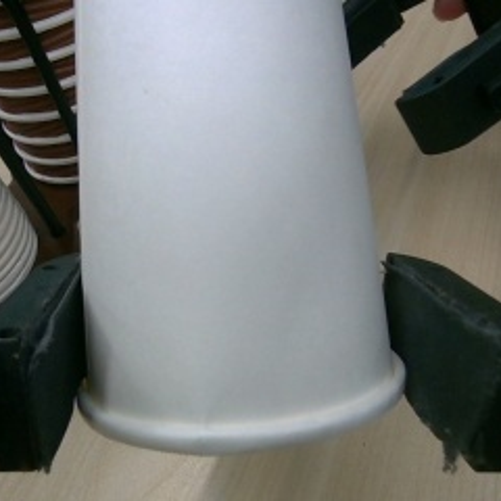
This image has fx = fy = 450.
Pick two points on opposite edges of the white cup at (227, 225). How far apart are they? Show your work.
True size ≈ 5.1 cm
Endpoints: (83, 227), (371, 225)
Size in the image = √((371 − 83)² + (227 − 225)²) = 288 px
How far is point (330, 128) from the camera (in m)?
0.075
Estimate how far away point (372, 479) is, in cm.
15.2
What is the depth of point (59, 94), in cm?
21.2
